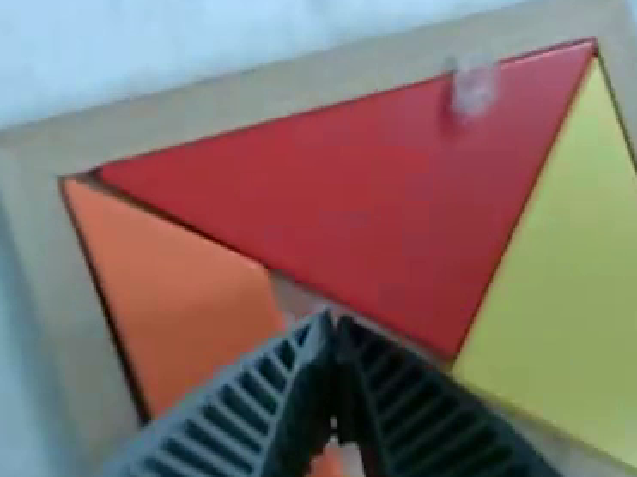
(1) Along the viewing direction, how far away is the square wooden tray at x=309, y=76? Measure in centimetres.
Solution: I'd estimate 13.5 centimetres.
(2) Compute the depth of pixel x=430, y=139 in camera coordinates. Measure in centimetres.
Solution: That's 13.8 centimetres.
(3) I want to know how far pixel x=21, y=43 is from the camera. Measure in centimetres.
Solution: 13.3 centimetres from the camera.
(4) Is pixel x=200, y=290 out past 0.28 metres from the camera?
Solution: nope
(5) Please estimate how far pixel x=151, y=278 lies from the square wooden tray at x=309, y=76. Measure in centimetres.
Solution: roughly 4.4 centimetres
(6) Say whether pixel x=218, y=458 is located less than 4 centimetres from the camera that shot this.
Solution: nope
